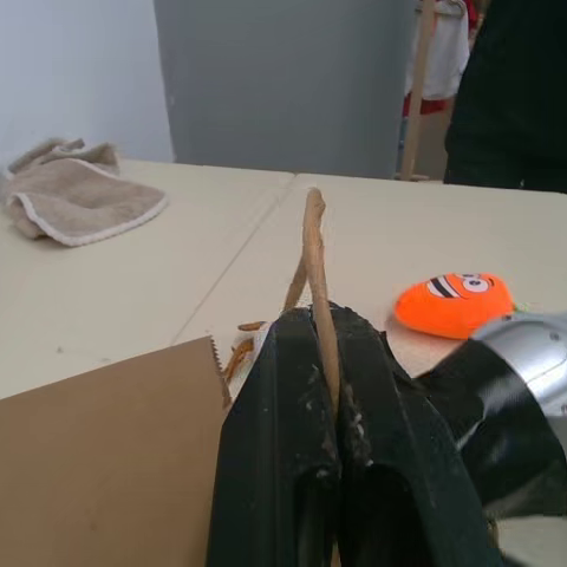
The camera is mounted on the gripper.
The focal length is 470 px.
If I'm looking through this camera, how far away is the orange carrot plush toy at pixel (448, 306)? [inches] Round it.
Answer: Approximately 14 in.
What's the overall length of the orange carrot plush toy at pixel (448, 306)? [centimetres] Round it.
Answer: Best guess, 9 cm.
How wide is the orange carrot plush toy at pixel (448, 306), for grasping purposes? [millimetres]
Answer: It measures about 50 mm.
